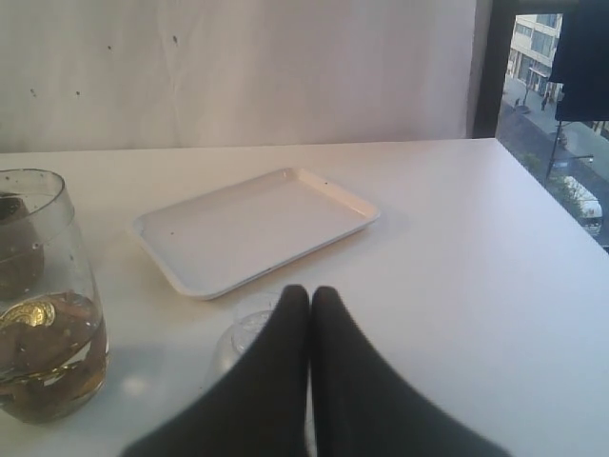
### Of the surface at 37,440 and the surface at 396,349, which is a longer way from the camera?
the surface at 396,349

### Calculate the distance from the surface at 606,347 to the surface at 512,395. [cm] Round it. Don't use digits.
nine centimetres

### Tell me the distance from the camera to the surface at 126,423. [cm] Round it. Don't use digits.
thirty-one centimetres

